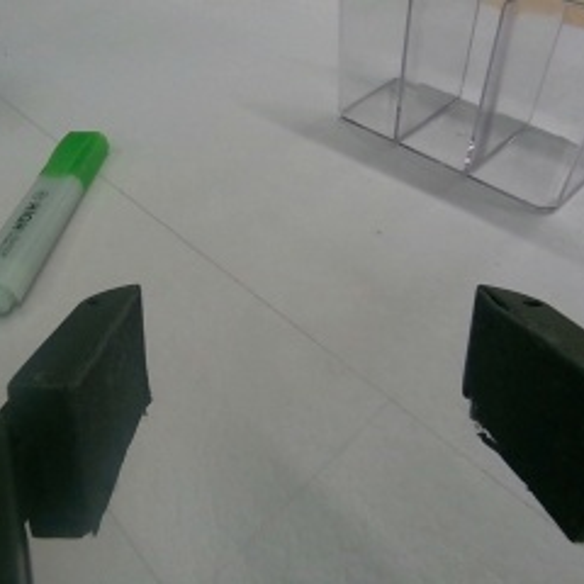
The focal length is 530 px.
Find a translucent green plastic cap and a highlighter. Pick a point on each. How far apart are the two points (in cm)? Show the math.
Translucent green plastic cap: pixel (83, 149), depth ~ 27.7 cm
Highlighter: pixel (3, 273), depth ~ 22.0 cm
Offset across the image ~ 6.9 cm
Depth offset = 27.7 - 22.0 = 5.7 cm
Distance = sqrt(offset across the image**2 + depth offset**2) = sqrt(6.9**2 + 5.7**2) = 8.9 cm
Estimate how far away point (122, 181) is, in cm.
27.9
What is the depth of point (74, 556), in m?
0.160
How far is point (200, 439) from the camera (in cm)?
18.1
